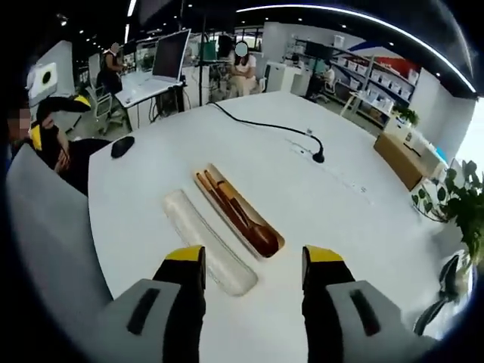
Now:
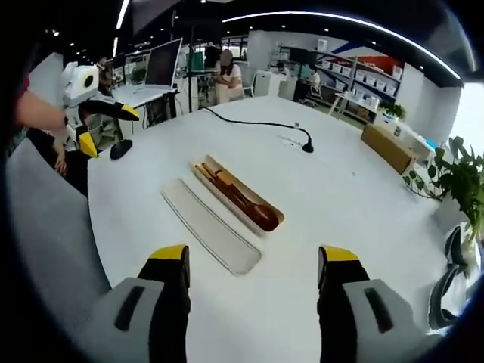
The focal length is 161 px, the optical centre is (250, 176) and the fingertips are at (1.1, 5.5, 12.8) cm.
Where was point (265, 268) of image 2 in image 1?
[261, 292]
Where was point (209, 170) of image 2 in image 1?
[212, 180]
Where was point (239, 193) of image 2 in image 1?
[240, 209]
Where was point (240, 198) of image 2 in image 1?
[242, 216]
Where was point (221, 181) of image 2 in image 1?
[223, 193]
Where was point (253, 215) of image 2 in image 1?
[253, 239]
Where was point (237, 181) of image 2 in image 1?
[238, 196]
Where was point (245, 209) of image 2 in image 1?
[245, 230]
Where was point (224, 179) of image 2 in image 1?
[226, 192]
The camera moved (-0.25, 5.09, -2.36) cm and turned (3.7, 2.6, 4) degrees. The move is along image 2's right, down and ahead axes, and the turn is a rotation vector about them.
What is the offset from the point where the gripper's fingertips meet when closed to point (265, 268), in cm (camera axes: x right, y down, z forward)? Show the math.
Match in image 1: (261, 292)
Lens distortion: too large to triangulate
Estimated depth ≈ 20.9 cm
Right of the camera ≈ 2.3 cm
Down from the camera ≈ 13.6 cm
From the fingertips = (right, down, depth) − fingertips = (2.3, 13.6, 20.9) − (1.1, 5.5, 12.8) = (1.2, 8.1, 8.1) cm
If I closed now, would that point be between the fingertips? no
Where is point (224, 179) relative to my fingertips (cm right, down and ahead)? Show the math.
Match in image 1: (226, 192)
Lens distortion: small
With the camera's turn undone = (226, 192) rotated by (-3.7, -2.6, -4) degrees = (220, 205)
Parallax in y = 205 − 179 = 26 px
Pixels from centre = 205 − 176 = 29 px
Depth = (focal length × move down − pixels from centre × move ahead) ÷ parallax = (161 × 5.09 − 29 × (-2.36)) ÷ 26 = (819.49 − (-68.44)) ÷ 26 = 887.93 ÷ 26 = 34.2 cm
Right of the camera = (x − centre x) × depth ÷ focal length = (224 − 250) × 34.2 ÷ 161 = -5.5 cm
Down from the camera = (y − centre y) × depth ÷ focal length = (179 − 176) × 34.2 ÷ 161 = 0.6 cm
From the fingertips = (right, down, depth) − fingertips = (-5.5, 0.6, 34.2) − (1.1, 5.5, 12.8) = (-6.6, -4.9, 21.4) cm
If I closed now, would that point be between the fingertips? no
